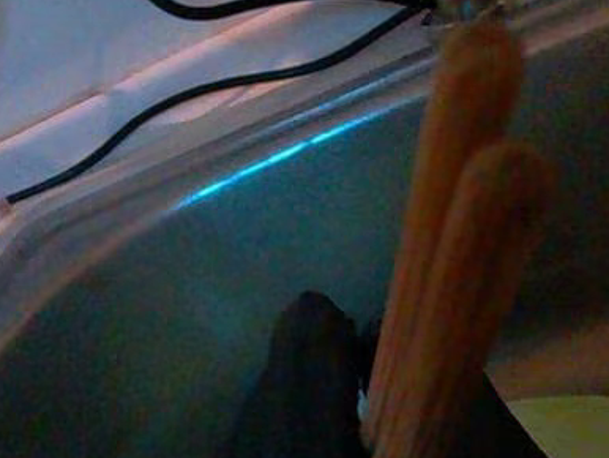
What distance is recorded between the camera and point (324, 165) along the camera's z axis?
0.287 meters

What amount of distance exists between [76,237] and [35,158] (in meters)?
0.103

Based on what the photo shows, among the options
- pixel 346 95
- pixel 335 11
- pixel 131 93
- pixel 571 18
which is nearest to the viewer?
pixel 571 18

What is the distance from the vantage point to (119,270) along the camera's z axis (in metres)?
0.295

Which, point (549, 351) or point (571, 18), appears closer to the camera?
point (571, 18)

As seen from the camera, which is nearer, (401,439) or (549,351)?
(401,439)

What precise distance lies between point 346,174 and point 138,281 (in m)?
0.109

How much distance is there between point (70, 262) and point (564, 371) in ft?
0.806

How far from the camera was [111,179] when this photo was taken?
1.140 ft

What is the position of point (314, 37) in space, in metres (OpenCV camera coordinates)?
(0.005, -0.099, 0.336)

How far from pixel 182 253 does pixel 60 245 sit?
0.062 meters

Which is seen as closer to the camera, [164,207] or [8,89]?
[164,207]

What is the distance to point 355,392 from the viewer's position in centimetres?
7.0

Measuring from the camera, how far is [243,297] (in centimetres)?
31.0

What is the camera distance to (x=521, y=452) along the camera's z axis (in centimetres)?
6.3

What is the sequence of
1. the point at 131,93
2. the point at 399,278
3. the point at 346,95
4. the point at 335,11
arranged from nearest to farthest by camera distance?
the point at 399,278 → the point at 346,95 → the point at 335,11 → the point at 131,93

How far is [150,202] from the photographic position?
0.306m

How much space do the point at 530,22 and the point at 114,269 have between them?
0.701ft

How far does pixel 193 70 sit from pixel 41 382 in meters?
0.184

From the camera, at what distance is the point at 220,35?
0.348m

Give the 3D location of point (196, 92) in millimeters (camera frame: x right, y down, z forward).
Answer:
(-59, -75, 355)

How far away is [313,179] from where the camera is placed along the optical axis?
0.290 m

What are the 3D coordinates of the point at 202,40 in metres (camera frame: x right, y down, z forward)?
(-0.055, -0.102, 0.352)
